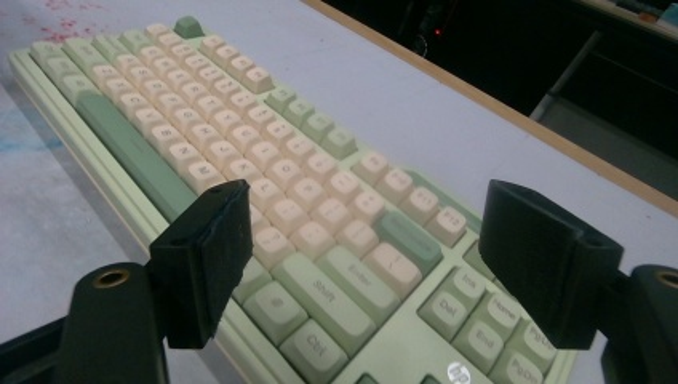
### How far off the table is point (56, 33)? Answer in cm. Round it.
0 centimetres

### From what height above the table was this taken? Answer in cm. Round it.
16 centimetres

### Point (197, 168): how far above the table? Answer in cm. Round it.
3 centimetres

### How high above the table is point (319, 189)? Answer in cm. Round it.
3 centimetres

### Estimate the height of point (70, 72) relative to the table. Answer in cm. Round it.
3 centimetres

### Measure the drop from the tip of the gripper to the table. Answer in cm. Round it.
9 centimetres

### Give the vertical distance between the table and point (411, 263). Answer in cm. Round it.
3 centimetres

